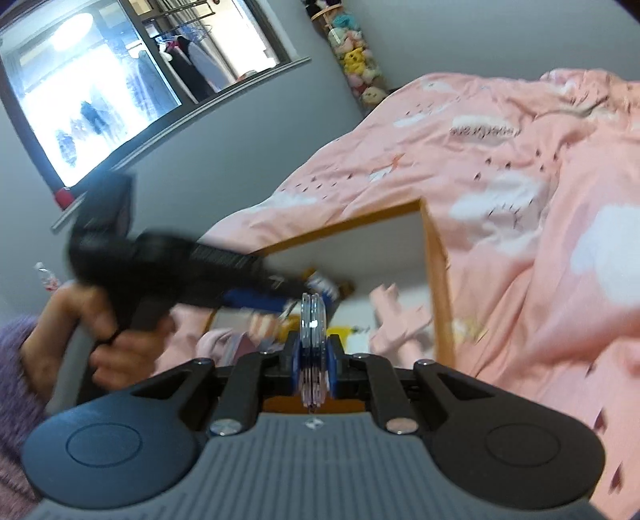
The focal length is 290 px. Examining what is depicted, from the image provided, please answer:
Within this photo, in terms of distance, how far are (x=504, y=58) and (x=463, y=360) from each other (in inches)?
71.23

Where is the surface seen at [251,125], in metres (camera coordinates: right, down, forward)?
(-0.365, -0.822, 1.551)

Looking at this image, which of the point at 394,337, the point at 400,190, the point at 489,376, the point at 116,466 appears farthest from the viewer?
the point at 400,190

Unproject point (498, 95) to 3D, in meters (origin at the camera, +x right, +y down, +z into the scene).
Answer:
(0.472, -0.445, 0.566)

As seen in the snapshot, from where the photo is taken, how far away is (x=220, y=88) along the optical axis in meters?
1.93

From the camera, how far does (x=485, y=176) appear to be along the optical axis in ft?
1.27

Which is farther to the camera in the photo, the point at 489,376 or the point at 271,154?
the point at 271,154

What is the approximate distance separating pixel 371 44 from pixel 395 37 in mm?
213

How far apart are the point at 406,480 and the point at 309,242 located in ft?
1.20

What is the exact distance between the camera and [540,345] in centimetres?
18.3

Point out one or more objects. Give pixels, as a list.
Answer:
- bright window (92, 91)

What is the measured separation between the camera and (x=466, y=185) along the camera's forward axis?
405mm

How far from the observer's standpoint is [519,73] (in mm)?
1123

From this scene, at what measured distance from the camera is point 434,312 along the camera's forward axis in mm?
219

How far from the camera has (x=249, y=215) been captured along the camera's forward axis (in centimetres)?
59.1

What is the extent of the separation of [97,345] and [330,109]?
2108 millimetres

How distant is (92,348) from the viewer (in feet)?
0.50

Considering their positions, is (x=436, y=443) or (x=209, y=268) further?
(x=209, y=268)
